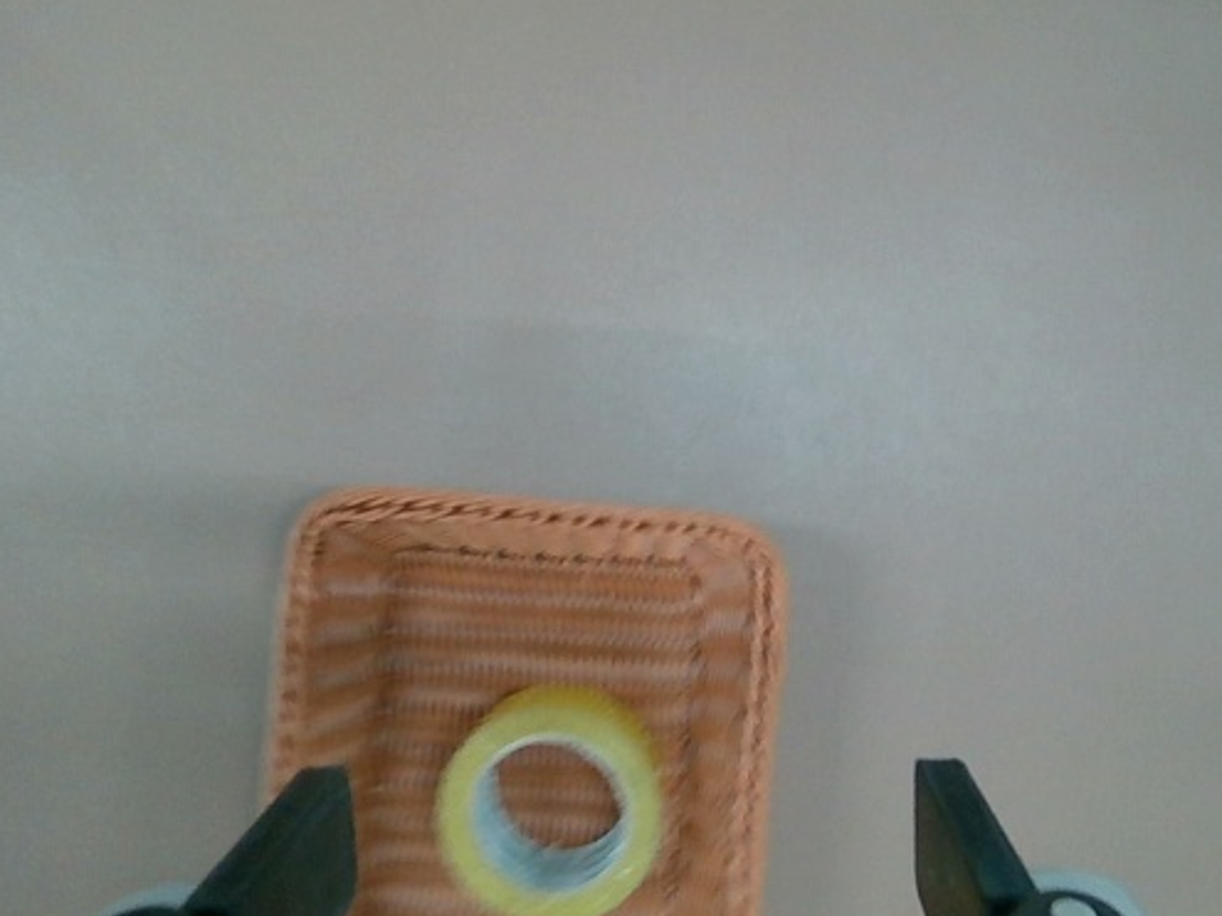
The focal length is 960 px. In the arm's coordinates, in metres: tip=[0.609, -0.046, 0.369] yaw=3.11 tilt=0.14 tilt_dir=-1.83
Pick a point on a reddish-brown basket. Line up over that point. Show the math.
Reddish-brown basket: at (430, 601)
Where the gripper would land: (651, 557)
Gap right in the picture ≈ -0.120 m
Gap up in the picture ≈ -0.024 m
Picture right, in the arm's axes = (cos(yaw), sin(yaw)) = (cos(3.11), sin(3.11)) = (-1.000, 0.032)
Picture up, in the arm's axes = (-sin(yaw), cos(yaw)) = (-0.032, -1.000)
Move = gap right · picture right + gap up · picture up = -0.120 · (-1.000, 0.032) + (-0.024) · (-0.032, -1.000) = (0.121, 0.020) m
New position = tip + move = (0.609, -0.046) + (0.121, 0.020) = (0.730, -0.026) m
Length of the move = √(0.121² + 0.020²) = 0.123 m
Lined up before the move (within 0.02 m)? 0.123 ≥ 0.02, so no
